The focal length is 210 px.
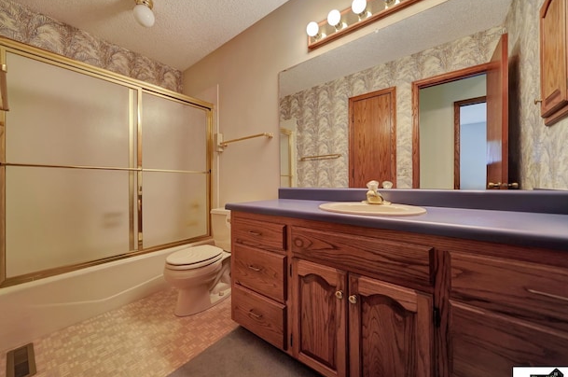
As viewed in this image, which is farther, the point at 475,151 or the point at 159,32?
the point at 159,32

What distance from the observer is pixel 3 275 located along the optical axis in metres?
1.24

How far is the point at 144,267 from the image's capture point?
1.75 metres

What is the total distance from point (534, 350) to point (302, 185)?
4.01 feet

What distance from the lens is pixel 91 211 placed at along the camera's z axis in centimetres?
167

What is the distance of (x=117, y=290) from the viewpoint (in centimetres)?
158

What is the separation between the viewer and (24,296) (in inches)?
48.8

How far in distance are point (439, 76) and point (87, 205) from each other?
8.32 ft

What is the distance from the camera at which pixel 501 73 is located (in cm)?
92

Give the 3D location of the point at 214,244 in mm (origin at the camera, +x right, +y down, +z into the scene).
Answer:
(-728, 584, 2185)

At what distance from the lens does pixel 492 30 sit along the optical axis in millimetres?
935

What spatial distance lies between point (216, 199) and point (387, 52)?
1935 millimetres

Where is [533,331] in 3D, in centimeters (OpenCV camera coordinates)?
(61, 35, 51)

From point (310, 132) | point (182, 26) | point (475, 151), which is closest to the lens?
point (475, 151)

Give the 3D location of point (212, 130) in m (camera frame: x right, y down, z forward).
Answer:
(-0.79, -0.64, 2.28)

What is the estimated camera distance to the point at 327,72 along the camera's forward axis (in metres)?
1.43

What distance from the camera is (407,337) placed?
694 mm

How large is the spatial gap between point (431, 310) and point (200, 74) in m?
2.79

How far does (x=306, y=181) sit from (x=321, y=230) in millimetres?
700

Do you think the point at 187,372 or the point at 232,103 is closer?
the point at 187,372

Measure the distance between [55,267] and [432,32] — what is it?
2.76 m

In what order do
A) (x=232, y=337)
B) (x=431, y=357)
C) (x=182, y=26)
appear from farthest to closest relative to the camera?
(x=182, y=26) > (x=232, y=337) > (x=431, y=357)

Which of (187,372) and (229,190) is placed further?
(229,190)
